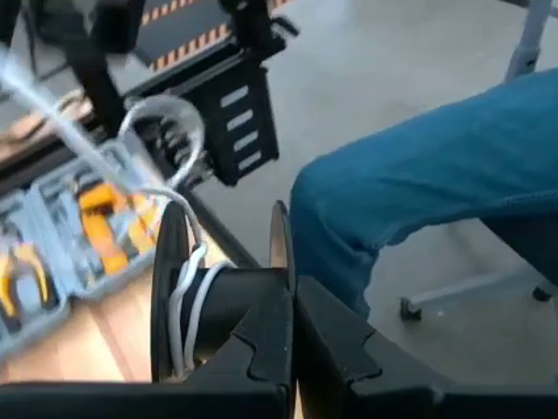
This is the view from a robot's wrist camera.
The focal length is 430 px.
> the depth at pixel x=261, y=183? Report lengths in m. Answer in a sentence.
The camera is separated from pixel x=261, y=183 by 1.535 metres.
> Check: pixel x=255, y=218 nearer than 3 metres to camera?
Yep.
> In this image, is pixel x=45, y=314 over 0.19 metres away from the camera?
Yep.
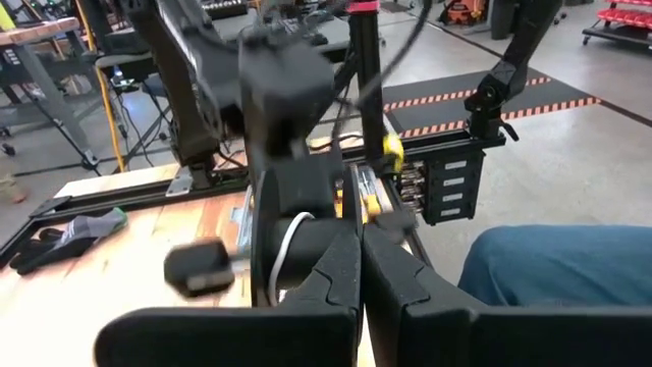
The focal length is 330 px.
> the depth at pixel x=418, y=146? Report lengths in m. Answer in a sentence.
The camera is separated from pixel x=418, y=146 by 0.728 metres.
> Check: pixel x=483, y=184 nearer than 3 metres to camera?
Yep.
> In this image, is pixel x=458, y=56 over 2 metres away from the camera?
Yep.
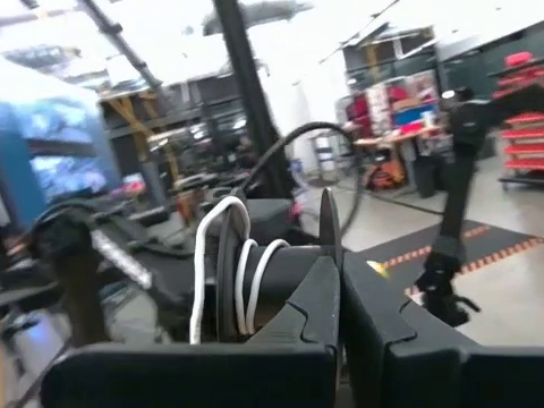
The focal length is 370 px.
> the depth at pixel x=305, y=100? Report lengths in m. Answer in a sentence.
The camera is separated from pixel x=305, y=100 by 5.417 metres.
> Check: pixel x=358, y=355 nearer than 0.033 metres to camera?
Nope.
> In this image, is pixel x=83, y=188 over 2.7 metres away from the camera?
Nope.
